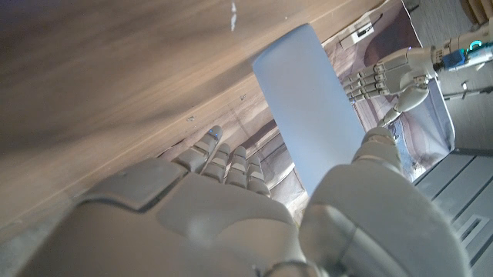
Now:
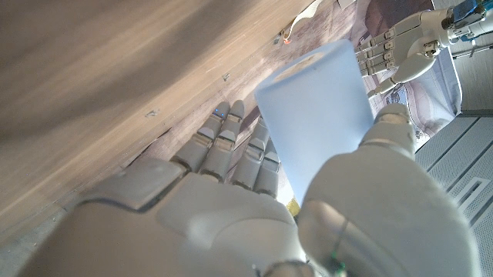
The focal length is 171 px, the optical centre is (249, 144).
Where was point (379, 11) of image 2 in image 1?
[376, 53]
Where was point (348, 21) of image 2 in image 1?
[349, 59]
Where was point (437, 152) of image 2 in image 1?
[436, 187]
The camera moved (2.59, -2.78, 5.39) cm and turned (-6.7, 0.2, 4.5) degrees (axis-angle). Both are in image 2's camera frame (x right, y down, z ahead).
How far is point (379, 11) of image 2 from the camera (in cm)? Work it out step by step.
In image 1: (376, 53)
Lens distortion: small, but non-square pixels can throw off triangulation
Estimated depth ≈ 83.1 cm
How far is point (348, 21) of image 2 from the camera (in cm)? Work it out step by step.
In image 1: (349, 59)
Lens distortion: small, but non-square pixels can throw off triangulation
Estimated depth ≈ 79.5 cm
